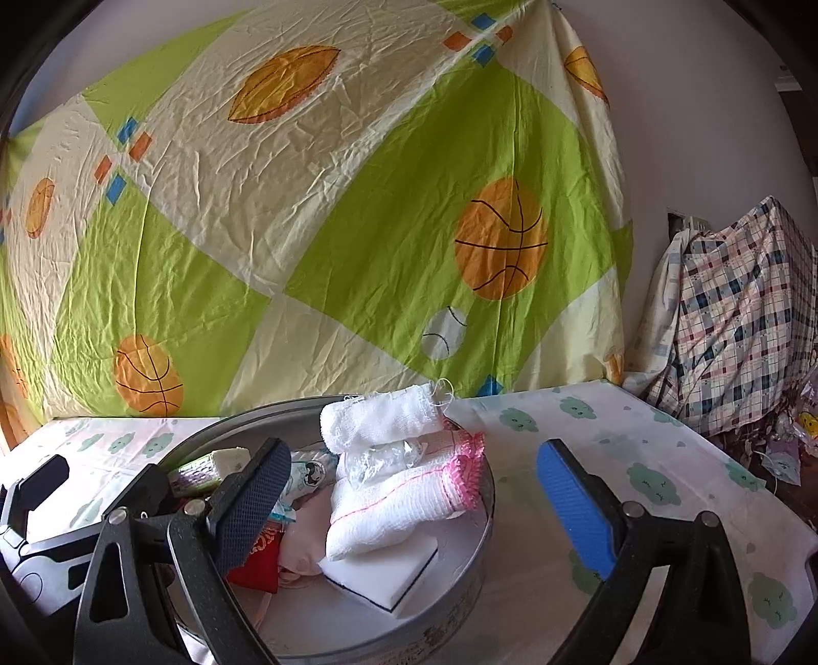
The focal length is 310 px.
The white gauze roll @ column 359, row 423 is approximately 3cm in width.
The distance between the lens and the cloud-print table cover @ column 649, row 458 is 25cm.
